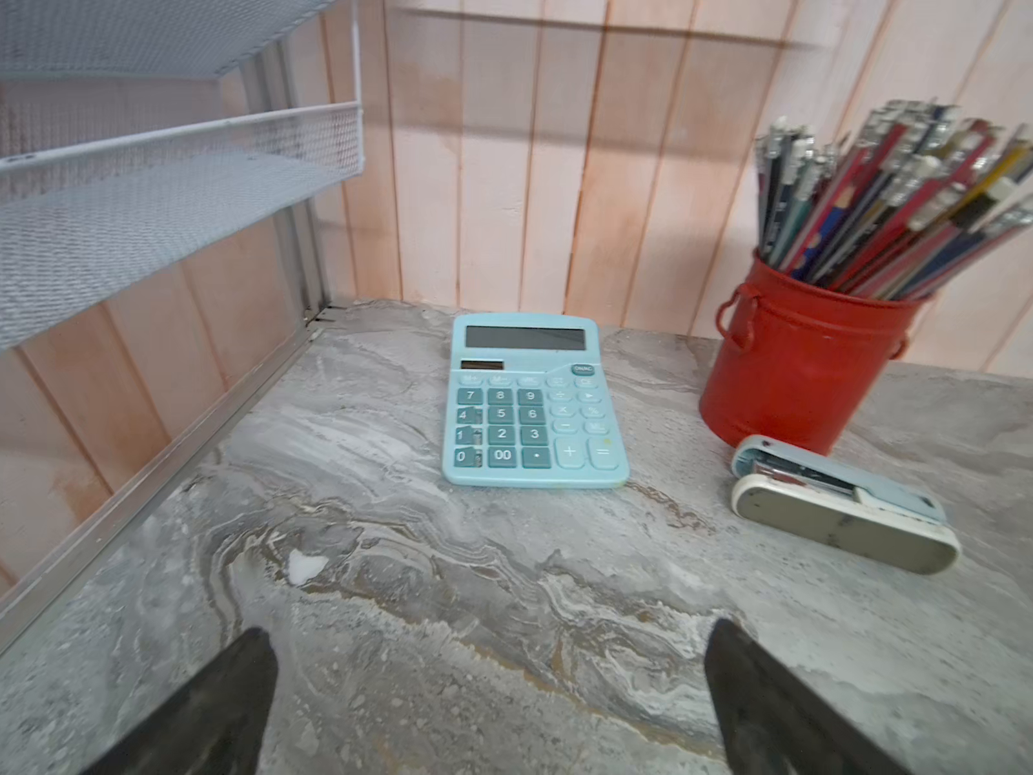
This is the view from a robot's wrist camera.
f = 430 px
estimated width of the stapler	4.6 centimetres
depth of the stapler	23.0 centimetres
